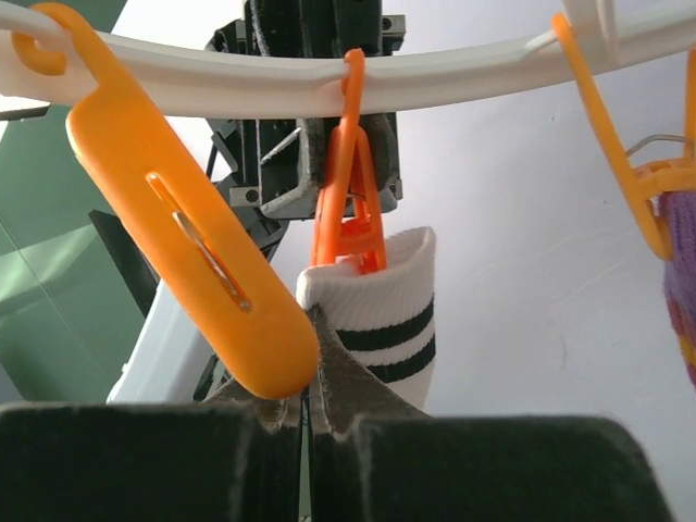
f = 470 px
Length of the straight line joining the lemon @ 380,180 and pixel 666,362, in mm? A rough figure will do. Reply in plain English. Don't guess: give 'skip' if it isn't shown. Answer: skip
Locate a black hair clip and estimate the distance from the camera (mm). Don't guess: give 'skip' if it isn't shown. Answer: skip
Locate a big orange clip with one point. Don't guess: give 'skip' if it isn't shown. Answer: 195,272
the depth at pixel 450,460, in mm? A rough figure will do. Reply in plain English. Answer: Depth: 33 mm.
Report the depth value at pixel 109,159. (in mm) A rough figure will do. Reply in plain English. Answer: I'd say 81 mm.
